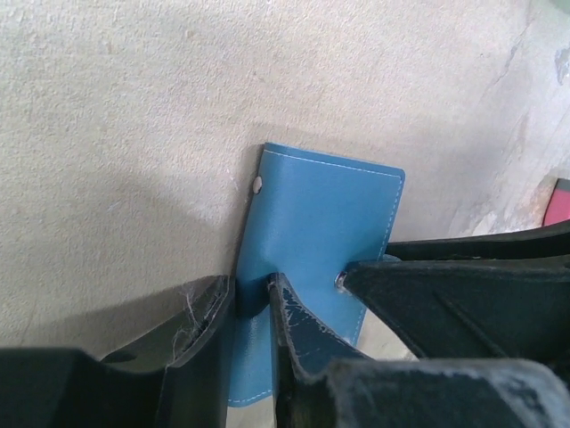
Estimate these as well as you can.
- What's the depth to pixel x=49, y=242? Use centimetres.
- 10.7 cm
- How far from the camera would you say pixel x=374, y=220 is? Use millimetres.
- 168 mm
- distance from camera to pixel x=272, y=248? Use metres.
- 0.144 m
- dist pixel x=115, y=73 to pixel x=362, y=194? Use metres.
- 0.102 m
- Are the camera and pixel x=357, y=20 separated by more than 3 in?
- yes
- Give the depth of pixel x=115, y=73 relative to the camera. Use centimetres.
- 10.4 cm
